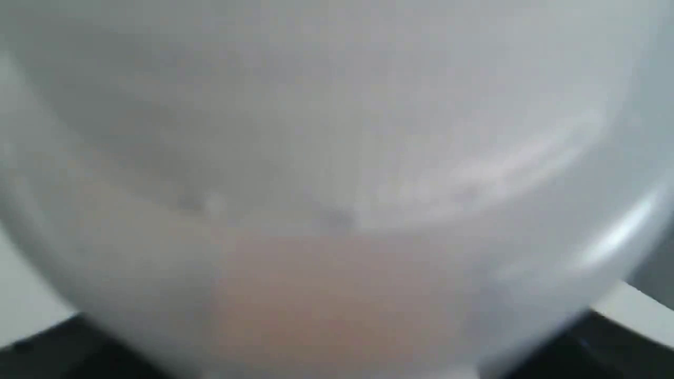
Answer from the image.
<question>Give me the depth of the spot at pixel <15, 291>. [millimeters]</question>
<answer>330 mm</answer>
